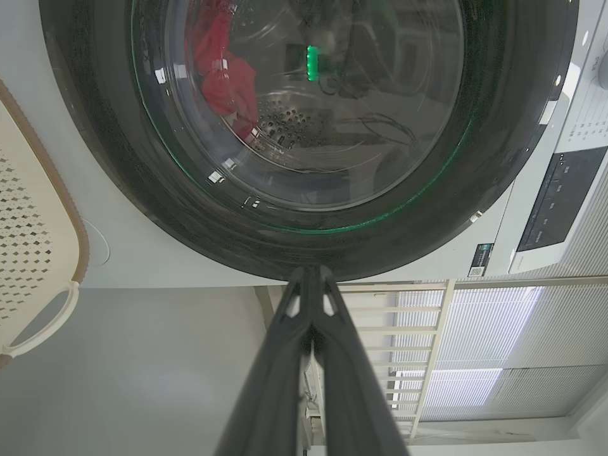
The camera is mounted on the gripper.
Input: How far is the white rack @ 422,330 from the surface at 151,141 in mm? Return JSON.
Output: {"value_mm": 1723}
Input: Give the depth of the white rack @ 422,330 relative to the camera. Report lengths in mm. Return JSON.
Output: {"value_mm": 1698}
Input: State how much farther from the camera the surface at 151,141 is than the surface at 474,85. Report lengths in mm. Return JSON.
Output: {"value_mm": 49}
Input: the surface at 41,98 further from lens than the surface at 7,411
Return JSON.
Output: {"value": false}
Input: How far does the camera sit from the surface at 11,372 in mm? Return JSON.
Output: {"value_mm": 461}
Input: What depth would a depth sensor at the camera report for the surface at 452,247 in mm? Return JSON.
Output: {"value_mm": 412}
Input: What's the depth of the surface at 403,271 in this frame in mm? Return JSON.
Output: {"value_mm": 437}
